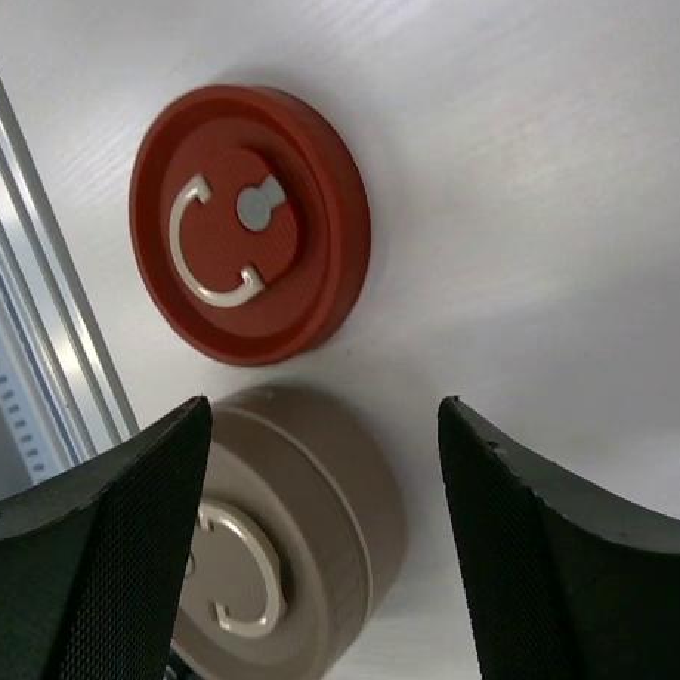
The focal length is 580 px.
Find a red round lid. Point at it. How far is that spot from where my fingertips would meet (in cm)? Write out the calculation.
Where the fingertips would meet: pixel (320, 409), depth ≈ 14.9 cm
Red round lid: pixel (249, 206), depth ≈ 22.7 cm
Forward = object depth - fingertip depth = 22.7 - 14.9 = 7.8 cm
Right of the fingertips ≈ -3.0 cm
Down from the fingertips ≈ -6.9 cm
Straight-line distance = √(forward² + right² + down²) = √(7.8² + (-3.0)² + (-6.9)²) = 10.8 cm
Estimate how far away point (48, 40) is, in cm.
29.1
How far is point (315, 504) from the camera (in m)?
0.201
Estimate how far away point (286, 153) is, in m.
0.219
